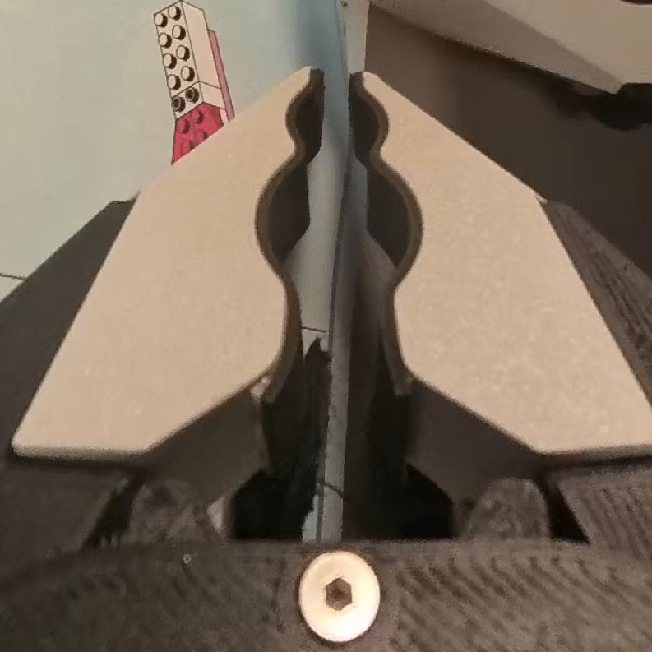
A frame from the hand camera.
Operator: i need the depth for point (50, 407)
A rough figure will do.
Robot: 0.07 m
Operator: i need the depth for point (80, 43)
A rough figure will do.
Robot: 0.13 m
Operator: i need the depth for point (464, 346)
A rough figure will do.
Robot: 0.08 m
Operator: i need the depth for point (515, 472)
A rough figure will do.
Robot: 0.07 m
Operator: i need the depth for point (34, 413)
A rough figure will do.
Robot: 0.07 m
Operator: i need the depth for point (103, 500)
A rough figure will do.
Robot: 0.07 m
